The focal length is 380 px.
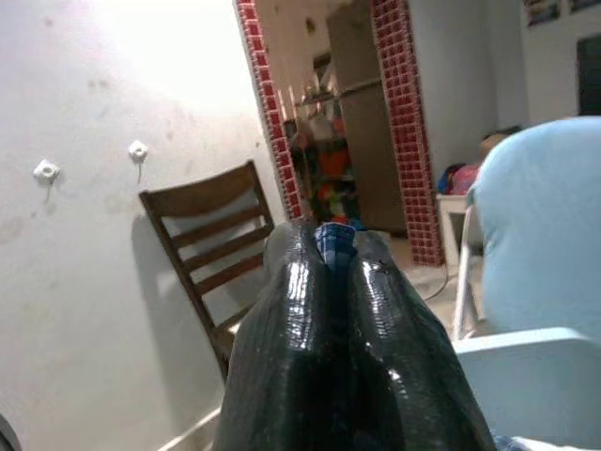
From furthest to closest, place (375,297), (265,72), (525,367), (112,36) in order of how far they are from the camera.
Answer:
1. (265,72)
2. (112,36)
3. (525,367)
4. (375,297)

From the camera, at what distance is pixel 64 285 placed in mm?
980

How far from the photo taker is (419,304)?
0.069m

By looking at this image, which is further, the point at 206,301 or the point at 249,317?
the point at 206,301

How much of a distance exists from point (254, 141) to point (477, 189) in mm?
761

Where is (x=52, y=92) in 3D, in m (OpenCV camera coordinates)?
(-0.635, -0.336, 0.961)

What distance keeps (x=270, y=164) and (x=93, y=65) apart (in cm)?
60.4

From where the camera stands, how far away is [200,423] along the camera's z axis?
1204mm

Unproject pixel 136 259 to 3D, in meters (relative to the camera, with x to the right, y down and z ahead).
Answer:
(-0.476, 0.099, 1.090)

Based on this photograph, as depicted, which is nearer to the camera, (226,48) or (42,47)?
(42,47)

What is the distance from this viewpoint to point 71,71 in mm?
987

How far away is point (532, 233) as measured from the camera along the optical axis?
0.745 meters

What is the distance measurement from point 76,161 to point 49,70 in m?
0.228

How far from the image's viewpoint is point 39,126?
3.110ft

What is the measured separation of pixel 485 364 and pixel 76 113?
42.48 inches

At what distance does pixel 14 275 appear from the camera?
3.011 ft

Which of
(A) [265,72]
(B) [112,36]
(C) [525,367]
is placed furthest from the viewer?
(A) [265,72]

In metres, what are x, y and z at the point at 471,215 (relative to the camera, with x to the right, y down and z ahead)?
(0.388, -0.022, 0.873)

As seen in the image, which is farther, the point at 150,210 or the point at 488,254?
the point at 150,210

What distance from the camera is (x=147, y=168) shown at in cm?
110.7

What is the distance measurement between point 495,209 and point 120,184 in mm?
956

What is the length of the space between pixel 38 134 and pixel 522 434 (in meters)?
1.149

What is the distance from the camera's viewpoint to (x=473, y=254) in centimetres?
89.7
